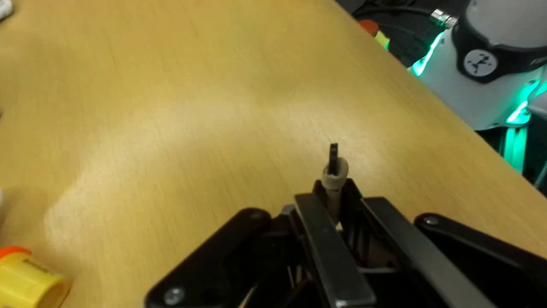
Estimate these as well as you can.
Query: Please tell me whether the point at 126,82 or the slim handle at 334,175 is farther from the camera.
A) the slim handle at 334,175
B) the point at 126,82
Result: B
